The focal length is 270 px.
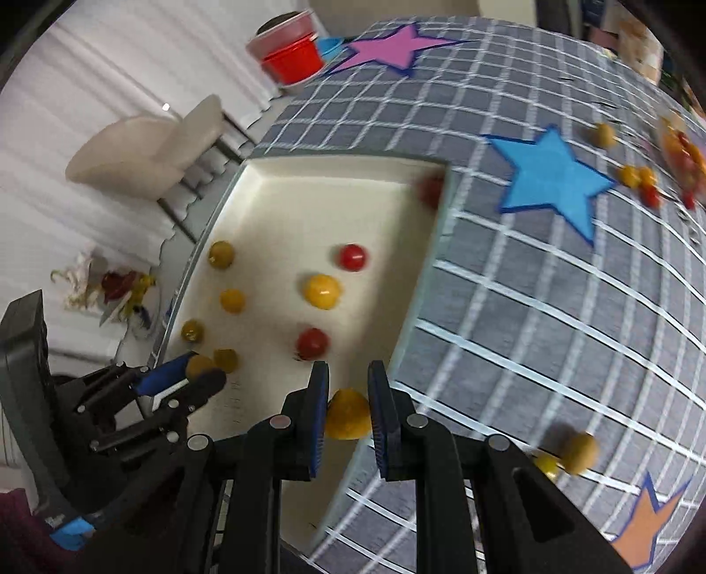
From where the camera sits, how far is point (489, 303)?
0.522 ft

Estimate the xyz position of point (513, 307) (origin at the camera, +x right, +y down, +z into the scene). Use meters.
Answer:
(0.108, 0.004, 0.152)

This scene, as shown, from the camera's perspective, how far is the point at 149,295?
122.3cm

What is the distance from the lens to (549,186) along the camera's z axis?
0.156 m

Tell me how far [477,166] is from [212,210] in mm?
1366

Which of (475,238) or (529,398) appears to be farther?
(475,238)

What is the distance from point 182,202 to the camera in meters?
1.299

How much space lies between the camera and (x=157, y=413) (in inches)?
4.75

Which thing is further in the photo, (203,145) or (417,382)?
(203,145)

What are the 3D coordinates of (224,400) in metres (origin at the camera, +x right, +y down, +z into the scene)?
(-0.108, 0.088, 0.213)

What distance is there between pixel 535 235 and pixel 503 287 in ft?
0.161

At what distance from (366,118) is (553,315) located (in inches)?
10.17

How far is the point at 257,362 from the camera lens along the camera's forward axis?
20.9cm

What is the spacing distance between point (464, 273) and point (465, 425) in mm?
100

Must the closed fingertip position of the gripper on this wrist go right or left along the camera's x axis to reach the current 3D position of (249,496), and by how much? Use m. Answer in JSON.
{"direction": "left", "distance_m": 0.023}

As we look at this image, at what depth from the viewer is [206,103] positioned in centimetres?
82.5

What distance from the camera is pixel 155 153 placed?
0.858 metres

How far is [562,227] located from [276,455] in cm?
21.9

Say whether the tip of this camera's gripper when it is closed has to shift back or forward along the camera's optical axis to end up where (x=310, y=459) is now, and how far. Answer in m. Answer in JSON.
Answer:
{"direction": "back", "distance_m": 0.063}

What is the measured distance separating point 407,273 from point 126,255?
1.655 metres

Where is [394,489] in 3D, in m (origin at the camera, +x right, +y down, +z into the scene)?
(0.032, 0.127, 0.150)

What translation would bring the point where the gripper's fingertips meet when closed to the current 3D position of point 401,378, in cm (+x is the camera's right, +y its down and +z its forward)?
(3.5, 1.4, 4.1)

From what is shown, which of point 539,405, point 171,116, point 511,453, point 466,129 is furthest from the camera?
point 171,116

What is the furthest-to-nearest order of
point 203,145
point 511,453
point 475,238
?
point 203,145, point 475,238, point 511,453

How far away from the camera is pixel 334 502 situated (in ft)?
0.423

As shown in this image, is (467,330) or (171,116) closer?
(467,330)

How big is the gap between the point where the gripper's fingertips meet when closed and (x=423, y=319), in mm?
72
